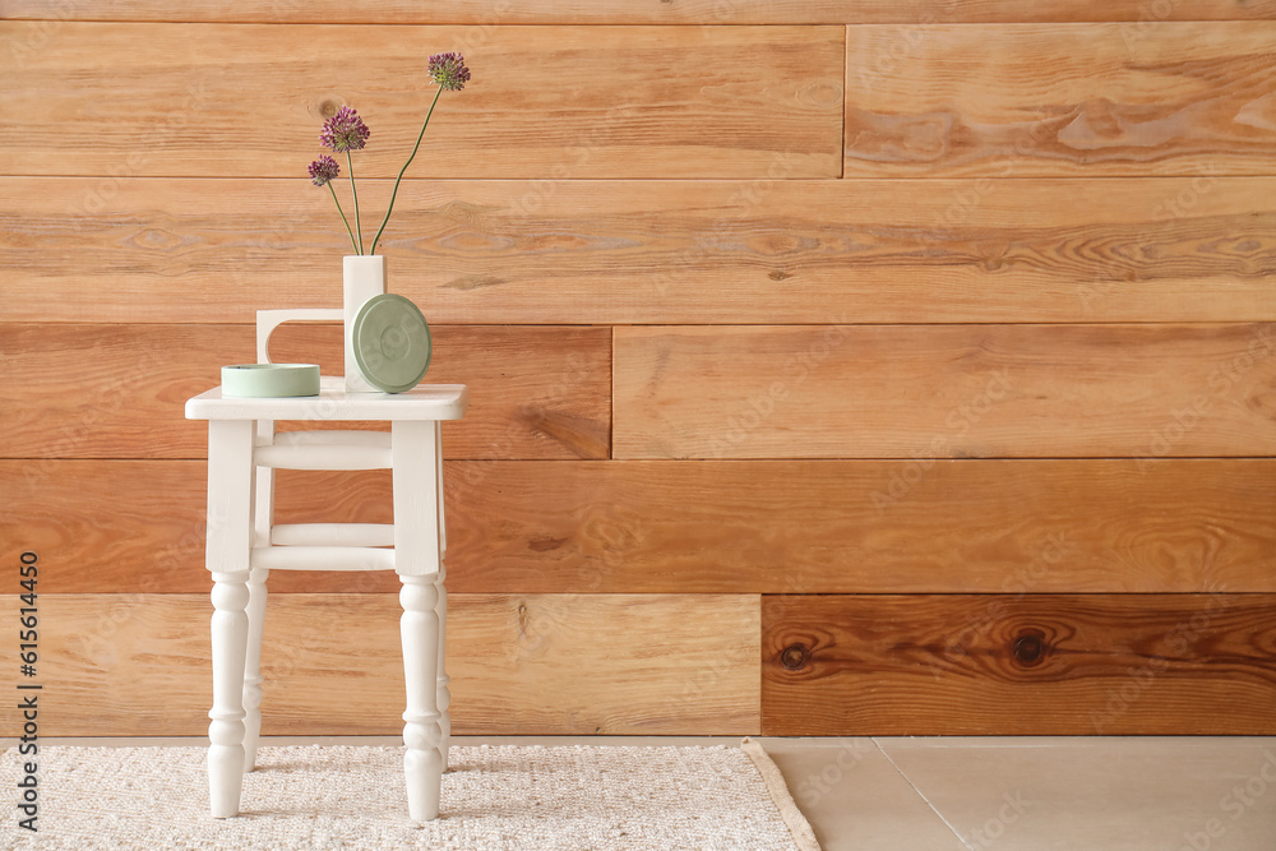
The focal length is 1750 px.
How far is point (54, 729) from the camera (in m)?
2.204
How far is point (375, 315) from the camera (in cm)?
189.5
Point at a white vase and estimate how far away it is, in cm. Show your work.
Location: (354, 299)
Opposite edges: (352, 392), (363, 254)
Span in the image = sqrt((363 - 352)^2 + (392 - 254)^2) = 138 px
Real span: about 15.3 cm
Depth = focal length * real span / span in the image = 1750 * 15.3 / 138 = 194.0 cm
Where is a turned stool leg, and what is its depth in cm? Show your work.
Location: (227, 604)
Opposite edges: (227, 814), (231, 420)
Span in the image = sqrt((231 - 227)^2 + (814 - 420)^2) = 394 px
Real span: about 42.1 cm
Depth = focal length * real span / span in the image = 1750 * 42.1 / 394 = 187.0 cm
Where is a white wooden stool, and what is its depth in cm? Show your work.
Location: (324, 547)
Opposite edges: (320, 310), (416, 819)
Span in the image = sqrt((416 - 320)^2 + (819 - 310)^2) = 518 px
Real span: about 55.5 cm
Depth = focal length * real span / span in the image = 1750 * 55.5 / 518 = 187.5 cm
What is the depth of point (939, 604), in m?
2.237
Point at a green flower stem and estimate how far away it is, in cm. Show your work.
Location: (403, 171)
Opposite edges: (369, 253), (440, 86)
Span in the image = sqrt((440 - 369)^2 + (253 - 86)^2) = 181 px
Real span: about 20.3 cm
Depth = focal length * real span / span in the image = 1750 * 20.3 / 181 = 196.3 cm
